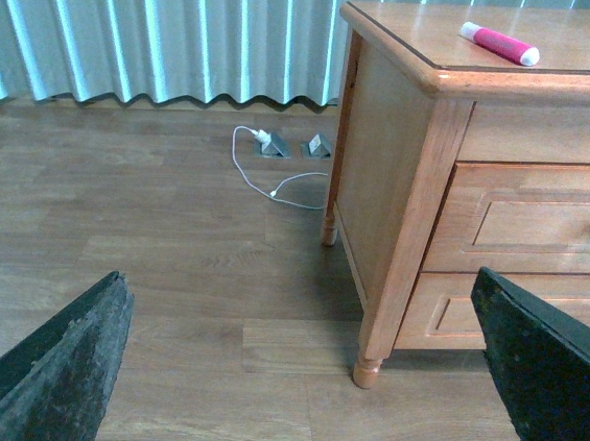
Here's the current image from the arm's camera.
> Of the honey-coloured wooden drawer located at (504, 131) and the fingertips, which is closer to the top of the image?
The honey-coloured wooden drawer located at (504, 131) is nearer the top of the image than the fingertips.
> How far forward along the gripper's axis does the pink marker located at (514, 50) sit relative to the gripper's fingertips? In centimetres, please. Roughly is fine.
Still 32 cm.
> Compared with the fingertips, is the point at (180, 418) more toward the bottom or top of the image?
The point at (180, 418) is closer to the bottom edge than the fingertips.
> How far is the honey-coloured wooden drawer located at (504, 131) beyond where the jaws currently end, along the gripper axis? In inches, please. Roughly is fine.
12 in or so.
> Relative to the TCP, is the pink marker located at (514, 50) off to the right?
Yes.
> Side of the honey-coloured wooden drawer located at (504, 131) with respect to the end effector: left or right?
Looks like right.
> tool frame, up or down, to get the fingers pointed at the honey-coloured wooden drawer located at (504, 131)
Move the gripper down.
